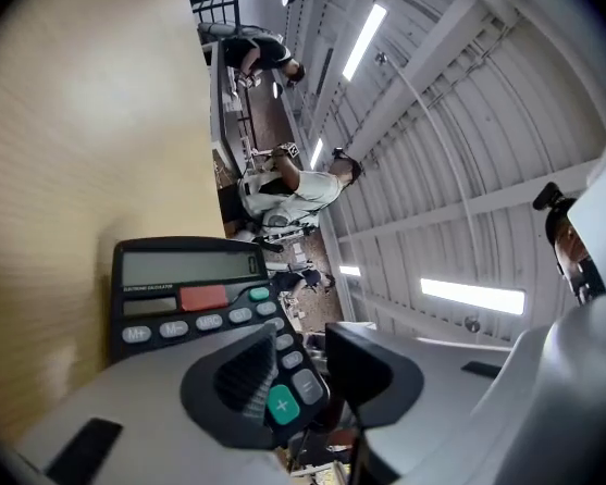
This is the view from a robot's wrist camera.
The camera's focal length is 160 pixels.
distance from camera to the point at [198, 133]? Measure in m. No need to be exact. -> 0.28 m
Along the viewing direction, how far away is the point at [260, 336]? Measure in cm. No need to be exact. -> 8 cm
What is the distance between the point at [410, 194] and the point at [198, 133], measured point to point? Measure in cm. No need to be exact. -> 261 cm
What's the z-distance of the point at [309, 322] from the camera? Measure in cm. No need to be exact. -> 376 cm
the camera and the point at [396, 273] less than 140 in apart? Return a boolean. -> True
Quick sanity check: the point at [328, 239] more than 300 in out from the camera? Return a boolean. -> False
